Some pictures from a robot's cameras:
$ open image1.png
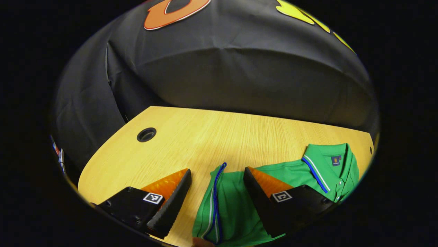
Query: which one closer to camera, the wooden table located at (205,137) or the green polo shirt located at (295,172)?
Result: green polo shirt
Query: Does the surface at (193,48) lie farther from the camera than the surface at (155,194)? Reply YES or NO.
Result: YES
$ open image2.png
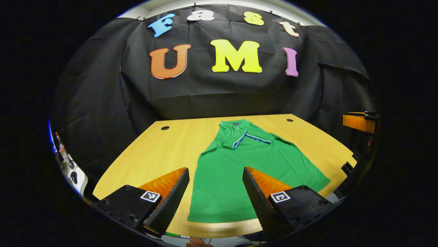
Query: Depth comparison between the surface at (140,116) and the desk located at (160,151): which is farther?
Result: surface at (140,116)
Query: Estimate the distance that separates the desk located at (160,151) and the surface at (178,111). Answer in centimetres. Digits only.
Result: 40.8
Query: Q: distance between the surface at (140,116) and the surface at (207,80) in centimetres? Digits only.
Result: 58.4
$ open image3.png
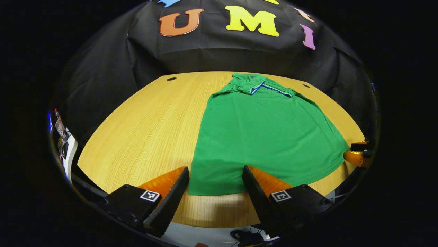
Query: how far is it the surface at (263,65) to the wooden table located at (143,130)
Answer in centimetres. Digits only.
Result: 72.9
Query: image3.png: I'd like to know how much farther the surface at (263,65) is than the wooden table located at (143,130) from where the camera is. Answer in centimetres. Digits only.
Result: 36.9
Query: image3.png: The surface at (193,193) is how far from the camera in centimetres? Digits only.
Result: 11.4
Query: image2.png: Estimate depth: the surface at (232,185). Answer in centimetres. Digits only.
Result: 23.6
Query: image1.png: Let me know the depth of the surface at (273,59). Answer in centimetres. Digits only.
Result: 16.3
